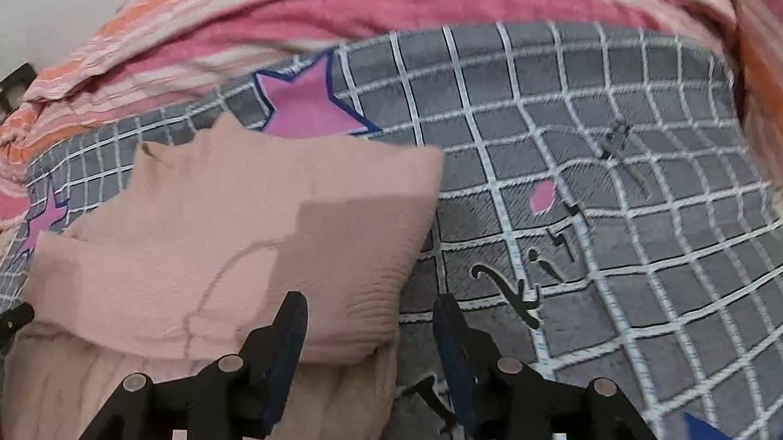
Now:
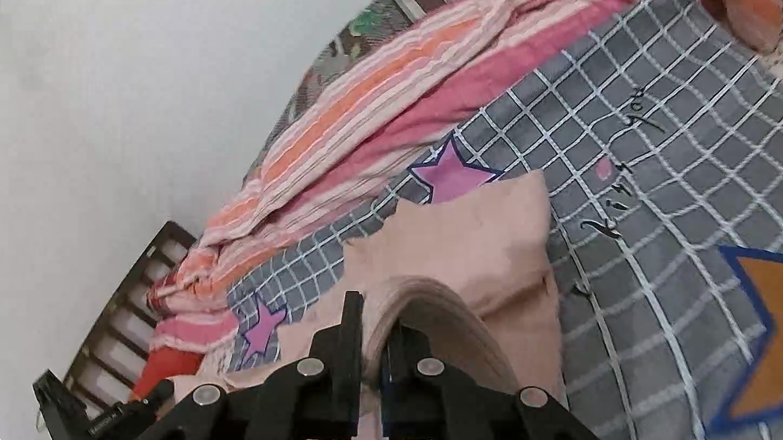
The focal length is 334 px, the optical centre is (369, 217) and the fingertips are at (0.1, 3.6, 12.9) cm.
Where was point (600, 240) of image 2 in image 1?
[502, 315]
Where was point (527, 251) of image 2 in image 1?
[372, 267]
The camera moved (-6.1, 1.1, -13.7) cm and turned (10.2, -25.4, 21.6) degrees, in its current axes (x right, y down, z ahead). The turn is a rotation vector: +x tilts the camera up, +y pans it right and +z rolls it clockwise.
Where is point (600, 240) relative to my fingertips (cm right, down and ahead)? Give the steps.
Same point in image 1: (502, 315)
Lens distortion: too large to triangulate
Depth ≈ 22.8 cm
Right of the camera ≈ 19.1 cm
Down from the camera ≈ 1.9 cm
Offset = (right, down, depth) − fingertips = (19.1, 1.9, 22.8) − (0.1, 3.6, 12.9) = (19.0, -1.7, 9.9) cm
Between the fingers? no
